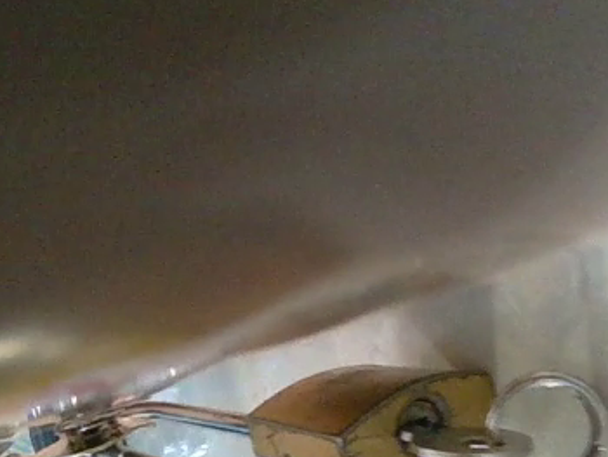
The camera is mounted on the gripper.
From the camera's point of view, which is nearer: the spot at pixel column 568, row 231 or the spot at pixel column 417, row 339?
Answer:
spot at pixel column 568, row 231
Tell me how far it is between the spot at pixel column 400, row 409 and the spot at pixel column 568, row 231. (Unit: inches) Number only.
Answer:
1.3
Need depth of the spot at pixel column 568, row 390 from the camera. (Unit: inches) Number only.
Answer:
3.5
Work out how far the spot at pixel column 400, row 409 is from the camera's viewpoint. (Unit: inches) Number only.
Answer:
3.7
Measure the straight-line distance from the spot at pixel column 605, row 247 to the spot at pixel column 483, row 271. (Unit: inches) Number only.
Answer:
0.8
